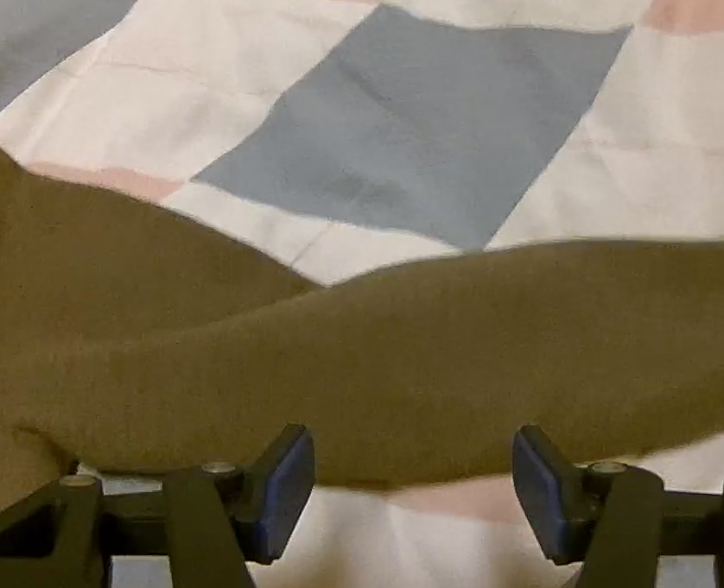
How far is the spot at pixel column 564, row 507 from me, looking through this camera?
3.7 inches
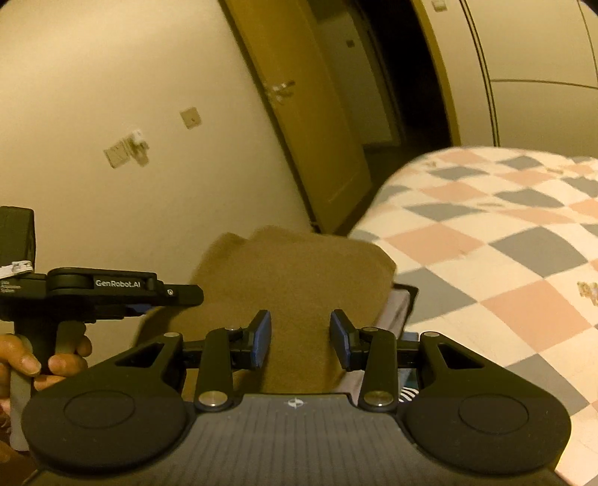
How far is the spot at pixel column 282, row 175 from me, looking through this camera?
64.7 inches
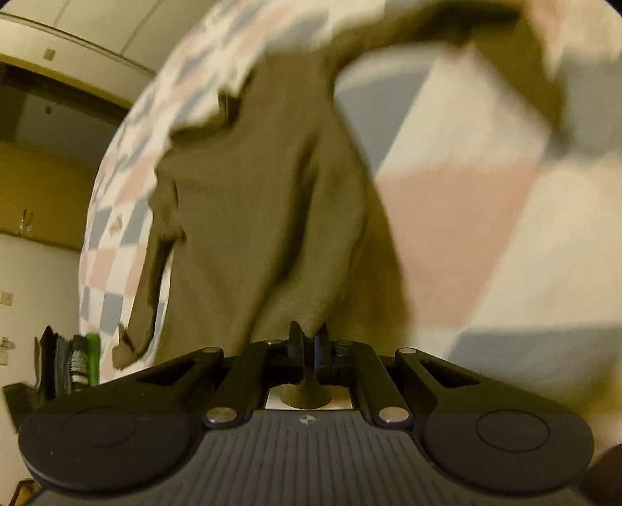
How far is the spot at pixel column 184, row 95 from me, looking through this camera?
23.8 inches
